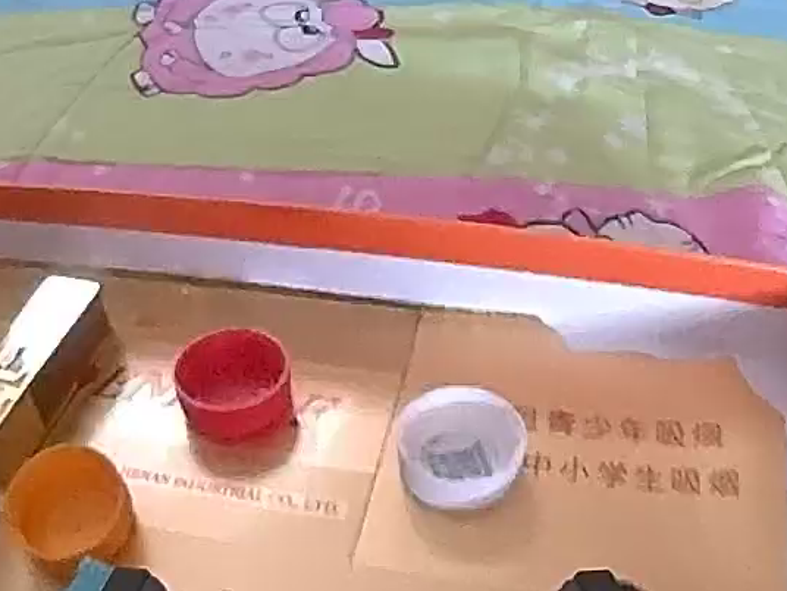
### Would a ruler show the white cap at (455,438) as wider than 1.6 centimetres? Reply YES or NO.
YES

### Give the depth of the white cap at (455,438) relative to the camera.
Its depth is about 21 centimetres.

